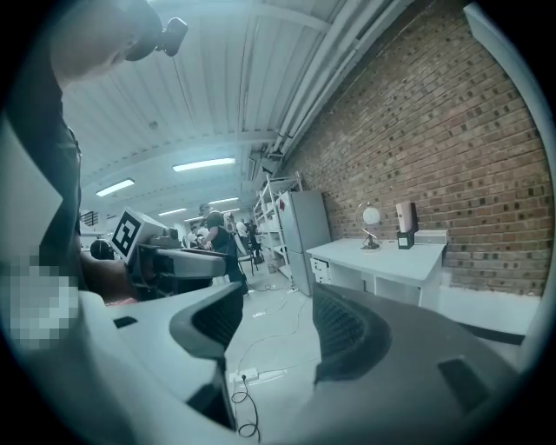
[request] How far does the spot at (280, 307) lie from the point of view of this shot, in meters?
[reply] 1.572m
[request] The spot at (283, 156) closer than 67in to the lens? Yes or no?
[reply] No
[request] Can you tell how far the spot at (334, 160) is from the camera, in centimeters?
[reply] 152.3cm
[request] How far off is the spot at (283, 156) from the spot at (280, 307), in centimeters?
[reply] 289.9cm
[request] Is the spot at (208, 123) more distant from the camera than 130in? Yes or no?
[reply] No
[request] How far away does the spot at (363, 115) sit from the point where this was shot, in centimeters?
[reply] 93.8cm
